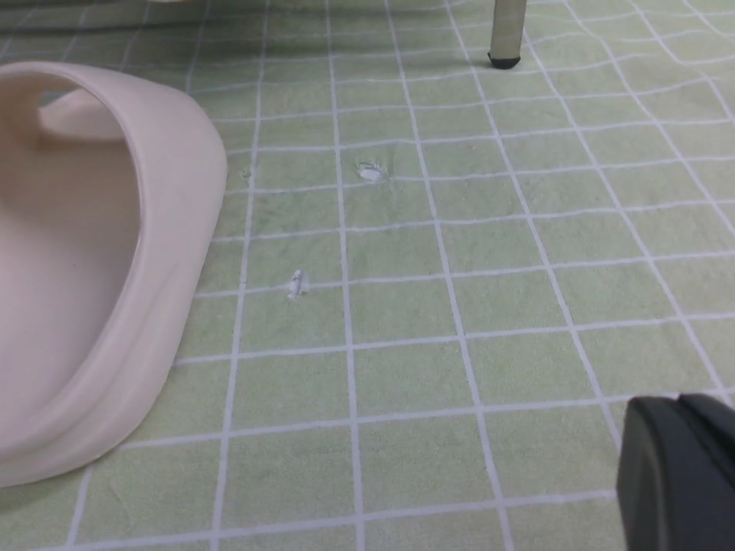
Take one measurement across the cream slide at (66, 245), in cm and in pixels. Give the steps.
Physical size ~ 18.6 cm
Endpoints: (8, 485), (110, 71)
Size in the image = sqrt((110 - 8)**2 + (485 - 71)**2) = 426 px
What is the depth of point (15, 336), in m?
0.288
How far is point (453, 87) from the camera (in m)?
0.471
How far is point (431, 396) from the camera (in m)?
0.282
